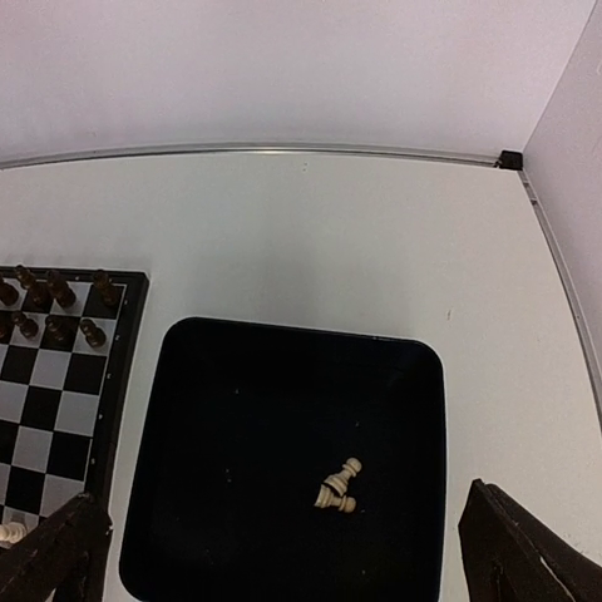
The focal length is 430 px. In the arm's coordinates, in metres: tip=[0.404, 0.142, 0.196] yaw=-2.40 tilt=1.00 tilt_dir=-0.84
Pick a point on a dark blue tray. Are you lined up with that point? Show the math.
Dark blue tray: pixel (260, 415)
Spot straight below the gripper: (279, 530)
Offset right in the image ~ -0.013 m
Offset up in the image ~ 0.082 m
Image right, in the arm's axes = (cos(yaw), sin(yaw)) = (cos(-2.40), sin(-2.40)) = (-0.737, -0.675)
Image up, in the arm's axes = (-sin(yaw), cos(yaw)) = (0.675, -0.737)
Move = offset right * image right + offset up * image up = -0.013 * (-0.737, -0.675) + 0.082 * (0.675, -0.737) = (0.065, -0.052) m
New position = tip + move = (0.404, 0.142) + (0.065, -0.052) = (0.469, 0.090) m
Distance to move = sqrt(0.065**2 + (-0.052)**2) = 0.083 m
Lined up (within 0.02 m)? 0.083 >= 0.02, so no
